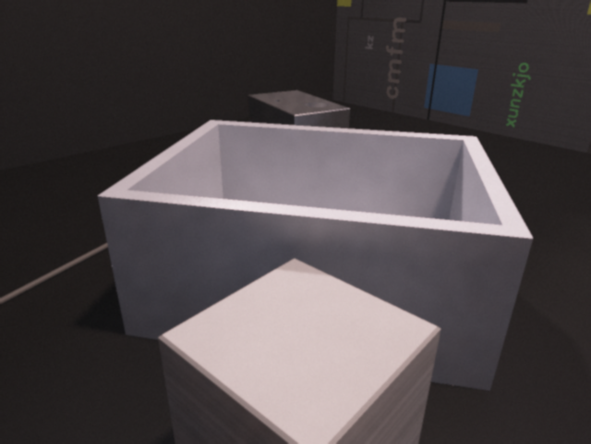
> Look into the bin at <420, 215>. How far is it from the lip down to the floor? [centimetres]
about 6.7cm
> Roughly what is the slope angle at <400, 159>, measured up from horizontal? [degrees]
about 90 degrees
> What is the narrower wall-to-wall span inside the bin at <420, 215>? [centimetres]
about 11.5cm
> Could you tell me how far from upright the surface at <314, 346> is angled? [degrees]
about 90 degrees
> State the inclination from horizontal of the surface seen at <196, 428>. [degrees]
about 90 degrees
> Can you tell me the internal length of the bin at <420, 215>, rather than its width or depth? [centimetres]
about 15.6cm
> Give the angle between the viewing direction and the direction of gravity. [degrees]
about 63 degrees
